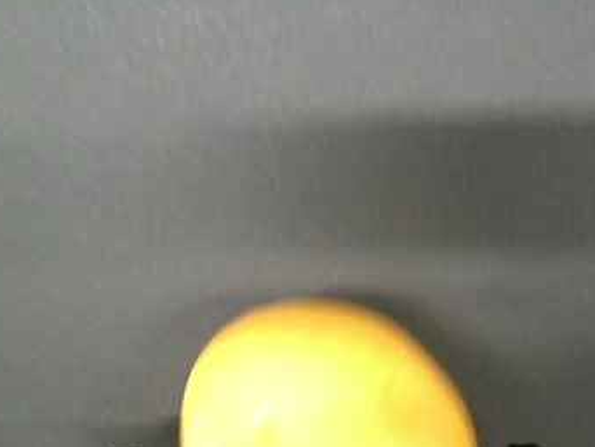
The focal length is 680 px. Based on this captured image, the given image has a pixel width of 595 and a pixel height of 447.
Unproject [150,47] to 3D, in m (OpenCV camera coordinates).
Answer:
(-0.030, -0.037, 0.146)

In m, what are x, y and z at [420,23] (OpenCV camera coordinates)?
(0.025, -0.041, 0.136)

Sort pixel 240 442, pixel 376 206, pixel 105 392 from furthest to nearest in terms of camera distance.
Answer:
pixel 105 392, pixel 376 206, pixel 240 442

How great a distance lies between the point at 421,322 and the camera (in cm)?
15.0

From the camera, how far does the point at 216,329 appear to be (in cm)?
15.8

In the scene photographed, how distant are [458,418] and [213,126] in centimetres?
8.0

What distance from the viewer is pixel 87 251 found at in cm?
15.9

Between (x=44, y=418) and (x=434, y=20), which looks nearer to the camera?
(x=434, y=20)

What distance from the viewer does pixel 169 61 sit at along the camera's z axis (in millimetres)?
146

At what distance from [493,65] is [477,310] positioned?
5.4 cm

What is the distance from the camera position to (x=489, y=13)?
13.4cm

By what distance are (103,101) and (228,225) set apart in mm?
37

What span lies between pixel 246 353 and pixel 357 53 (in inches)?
2.55

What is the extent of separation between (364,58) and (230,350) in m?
0.07

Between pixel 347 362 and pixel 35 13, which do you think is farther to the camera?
pixel 35 13

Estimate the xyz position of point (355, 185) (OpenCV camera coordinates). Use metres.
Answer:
(0.013, -0.008, 0.146)

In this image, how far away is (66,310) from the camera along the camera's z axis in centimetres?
16.3

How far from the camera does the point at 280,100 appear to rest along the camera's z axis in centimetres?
14.4

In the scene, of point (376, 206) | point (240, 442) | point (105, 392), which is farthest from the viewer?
point (105, 392)

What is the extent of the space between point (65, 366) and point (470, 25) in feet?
0.40

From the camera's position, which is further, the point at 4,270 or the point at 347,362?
the point at 4,270

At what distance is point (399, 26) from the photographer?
0.14 meters

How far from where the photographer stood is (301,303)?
0.482 ft
